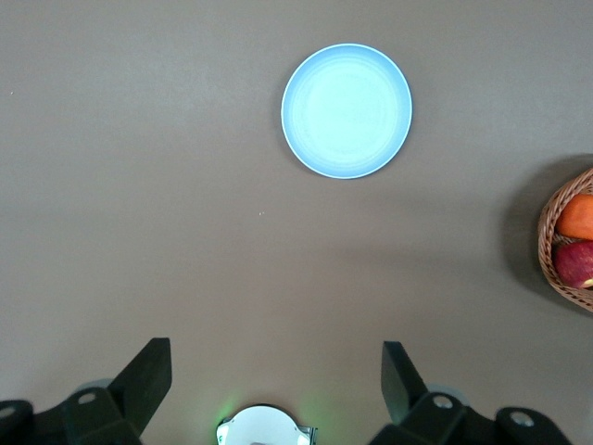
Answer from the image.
blue plate pixel: (347, 110)
the spot at (408, 313) camera depth (centimetres): 65.1
